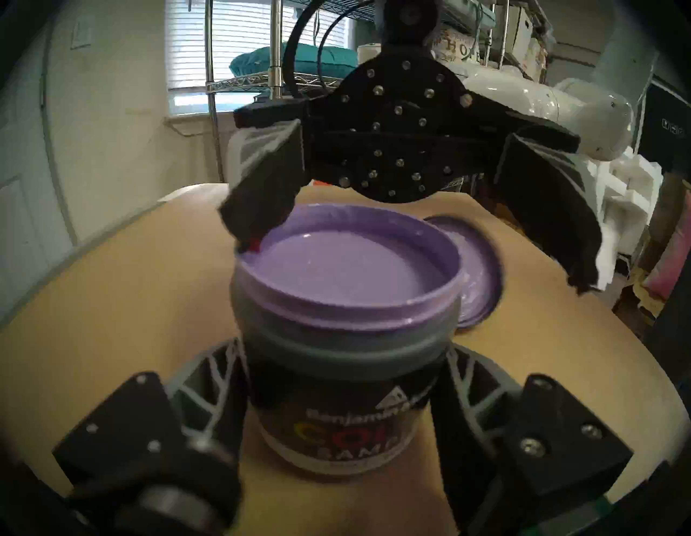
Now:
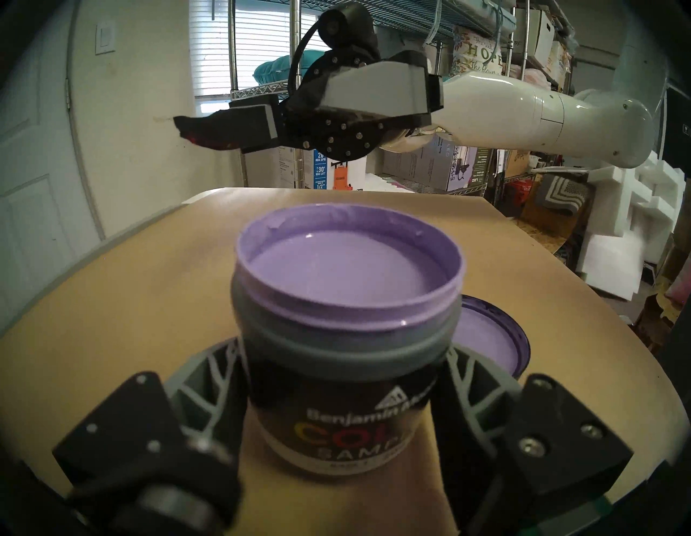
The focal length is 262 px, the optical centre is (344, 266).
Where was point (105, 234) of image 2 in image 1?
[77, 234]
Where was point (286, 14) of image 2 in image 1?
[266, 6]
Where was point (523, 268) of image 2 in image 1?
[513, 264]
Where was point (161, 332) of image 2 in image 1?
[149, 345]
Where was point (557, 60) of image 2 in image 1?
[534, 57]
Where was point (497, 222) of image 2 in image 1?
[484, 219]
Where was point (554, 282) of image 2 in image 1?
[544, 277]
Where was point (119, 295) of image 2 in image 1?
[99, 303]
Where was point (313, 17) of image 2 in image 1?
[292, 10]
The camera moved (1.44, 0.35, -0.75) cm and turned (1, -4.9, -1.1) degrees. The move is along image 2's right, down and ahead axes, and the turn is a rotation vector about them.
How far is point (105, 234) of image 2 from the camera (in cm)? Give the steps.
Same point in image 1: (77, 234)
Lens distortion: too large to triangulate
Depth by eye ≈ 79.9 cm
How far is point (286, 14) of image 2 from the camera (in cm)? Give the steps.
Same point in image 1: (266, 6)
Lens distortion: too large to triangulate
Depth by eye ≈ 88.4 cm
